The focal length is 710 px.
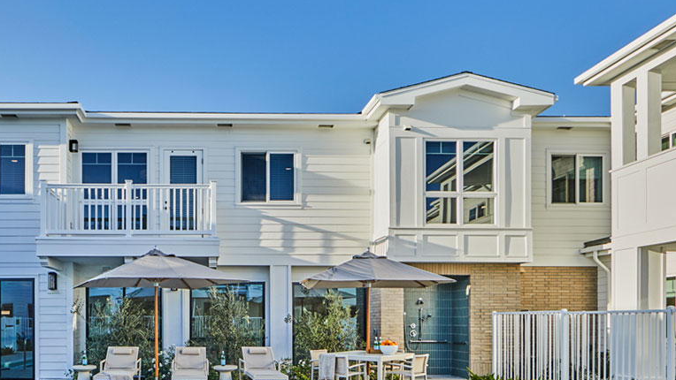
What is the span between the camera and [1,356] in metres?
12.7

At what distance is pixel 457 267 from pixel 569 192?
10.7 ft

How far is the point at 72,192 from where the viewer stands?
41.9ft

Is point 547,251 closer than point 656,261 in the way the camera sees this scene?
No

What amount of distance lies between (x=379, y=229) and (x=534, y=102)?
3.87 m

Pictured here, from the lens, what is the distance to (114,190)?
43.2 feet

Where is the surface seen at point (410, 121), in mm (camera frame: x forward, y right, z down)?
(14661, 1338, -1337)

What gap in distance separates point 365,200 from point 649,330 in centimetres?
657

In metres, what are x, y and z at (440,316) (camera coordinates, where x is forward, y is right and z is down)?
(15.61, 2.10, 2.72)

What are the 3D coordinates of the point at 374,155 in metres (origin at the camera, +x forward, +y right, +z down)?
(15.26, 0.69, -0.70)

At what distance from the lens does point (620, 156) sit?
43.3 feet

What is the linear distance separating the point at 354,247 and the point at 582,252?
15.6ft

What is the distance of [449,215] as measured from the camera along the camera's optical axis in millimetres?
14755

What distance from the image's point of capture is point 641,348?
10339 millimetres

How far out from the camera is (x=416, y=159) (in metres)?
14.6

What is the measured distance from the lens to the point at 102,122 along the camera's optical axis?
1403cm

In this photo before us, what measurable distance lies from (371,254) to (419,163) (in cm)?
308

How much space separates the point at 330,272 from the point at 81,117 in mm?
5930

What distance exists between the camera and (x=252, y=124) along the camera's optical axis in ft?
48.3

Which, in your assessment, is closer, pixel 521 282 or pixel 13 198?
pixel 13 198

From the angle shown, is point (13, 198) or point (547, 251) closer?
point (13, 198)
